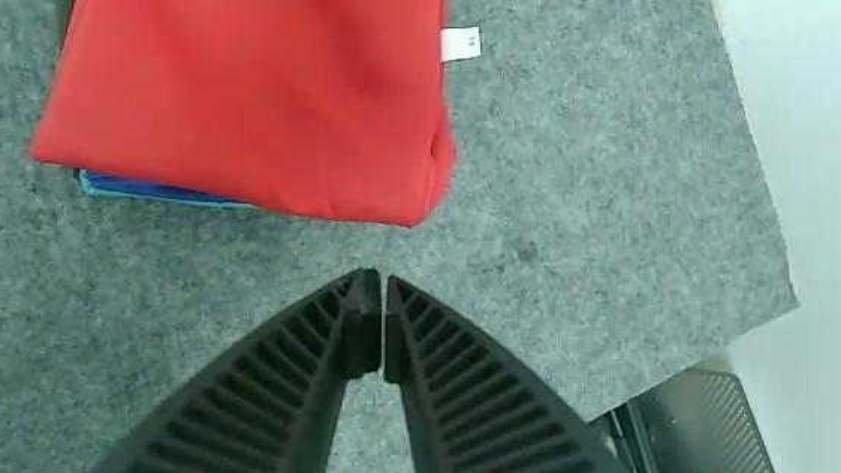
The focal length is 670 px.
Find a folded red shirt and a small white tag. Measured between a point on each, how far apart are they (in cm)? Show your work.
Folded red shirt: at (262, 15), depth ≈ 25.5 cm
Small white tag: at (461, 47), depth ≈ 27.4 cm
Difference across the image ≈ 7.7 cm
Depth difference = 27.4 - 25.5 = 1.9 cm
Distance = √(difference across the image² + depth difference²) = √(7.7² + 1.9²) = 7.9 cm
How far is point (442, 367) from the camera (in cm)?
10.5
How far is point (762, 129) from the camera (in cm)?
50.5
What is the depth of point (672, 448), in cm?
115.4
